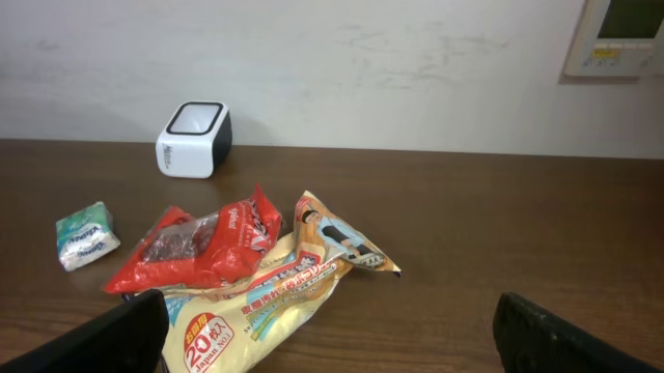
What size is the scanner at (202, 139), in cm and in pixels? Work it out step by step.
Real size ≈ 11.6 cm
Endpoints: (158, 139), (231, 139)
Size in the image = 231 - 158 = 73 px
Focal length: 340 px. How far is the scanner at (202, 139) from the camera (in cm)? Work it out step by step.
Depth = focal length * real size / size in the image = 340 * 11.6 / 73 = 54.0 cm
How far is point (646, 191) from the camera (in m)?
0.50
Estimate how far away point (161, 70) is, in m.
0.58
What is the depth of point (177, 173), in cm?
51.9
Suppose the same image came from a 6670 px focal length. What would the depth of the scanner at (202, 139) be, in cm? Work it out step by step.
Depth = focal length * real size / size in the image = 6670 * 11.6 / 73 = 1059.9 cm
